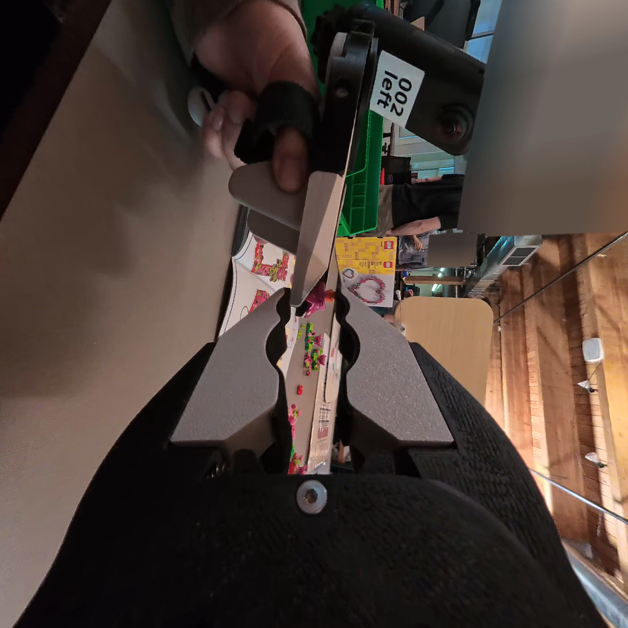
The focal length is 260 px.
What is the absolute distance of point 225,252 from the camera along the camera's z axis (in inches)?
9.08

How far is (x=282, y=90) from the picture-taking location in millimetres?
121

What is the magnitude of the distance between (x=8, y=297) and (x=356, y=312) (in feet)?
0.453

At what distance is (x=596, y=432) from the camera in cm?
326.2

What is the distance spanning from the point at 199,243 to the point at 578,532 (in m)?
5.423

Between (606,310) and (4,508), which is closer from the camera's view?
(4,508)

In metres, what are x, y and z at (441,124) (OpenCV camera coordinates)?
(0.083, -0.124, 0.172)

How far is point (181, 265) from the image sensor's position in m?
0.185

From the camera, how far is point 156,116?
0.523 feet

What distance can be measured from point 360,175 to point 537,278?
5.245 meters

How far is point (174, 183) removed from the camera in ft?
0.574

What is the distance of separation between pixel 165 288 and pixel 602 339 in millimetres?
4187

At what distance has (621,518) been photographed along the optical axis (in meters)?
2.224

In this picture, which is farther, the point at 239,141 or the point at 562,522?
the point at 562,522

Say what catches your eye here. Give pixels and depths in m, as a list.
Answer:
- flower (315,303): 0.140 m

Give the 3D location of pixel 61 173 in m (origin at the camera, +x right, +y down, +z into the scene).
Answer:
(-0.112, -0.062, 0.117)

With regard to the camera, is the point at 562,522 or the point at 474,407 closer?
the point at 474,407

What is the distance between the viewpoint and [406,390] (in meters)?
0.076
